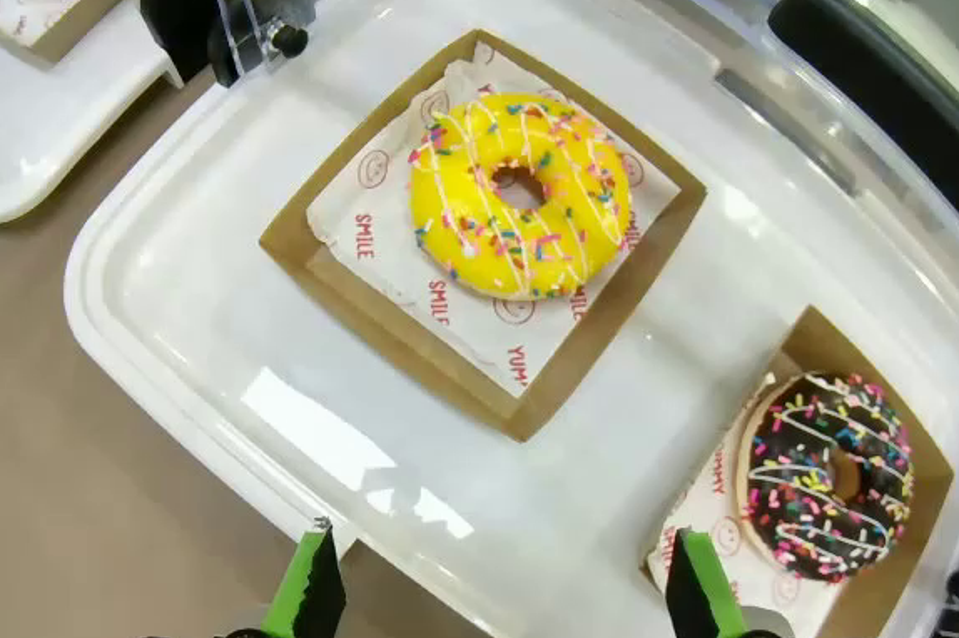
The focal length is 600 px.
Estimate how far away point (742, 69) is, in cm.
27.7
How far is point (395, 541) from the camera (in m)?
0.231
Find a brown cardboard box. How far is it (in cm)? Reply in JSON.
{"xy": [386, 328], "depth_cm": 24.5}
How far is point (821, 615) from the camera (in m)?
0.248
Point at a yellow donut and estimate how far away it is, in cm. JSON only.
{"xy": [510, 253], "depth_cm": 22.4}
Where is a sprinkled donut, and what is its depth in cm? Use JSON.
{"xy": [826, 465], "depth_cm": 22.0}
